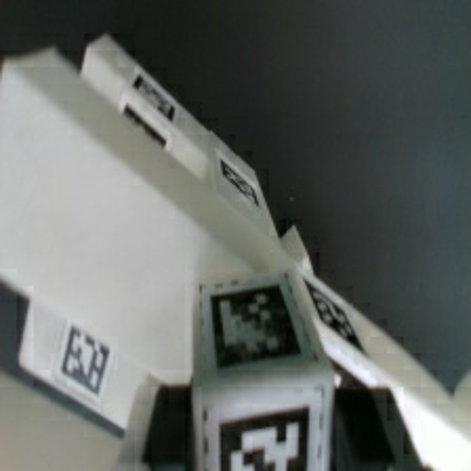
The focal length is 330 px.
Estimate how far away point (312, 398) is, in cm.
6.9
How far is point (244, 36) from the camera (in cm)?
18.5
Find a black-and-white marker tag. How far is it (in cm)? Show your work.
Position in the image: (276, 442)
Opposite edges: (221, 439), (305, 439)
Size in pixels = 305 - 221 = 84 px
Physical size ~ 1.8 cm
Depth = focal length * physical size / size in pixels = 330 * 1.8 / 84 = 7.1 cm
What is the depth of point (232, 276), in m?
0.103
